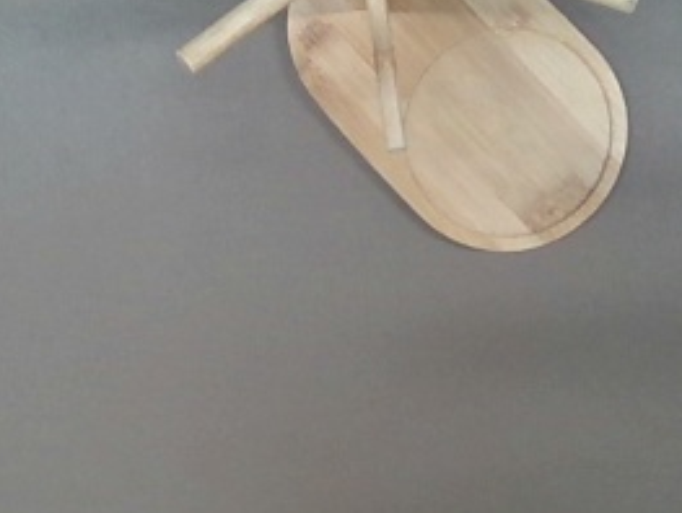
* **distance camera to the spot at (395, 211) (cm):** 59.8
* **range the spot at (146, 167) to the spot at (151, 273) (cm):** 6.4
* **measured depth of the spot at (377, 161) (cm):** 58.4
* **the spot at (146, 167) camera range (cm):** 59.0
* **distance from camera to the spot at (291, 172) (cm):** 59.3
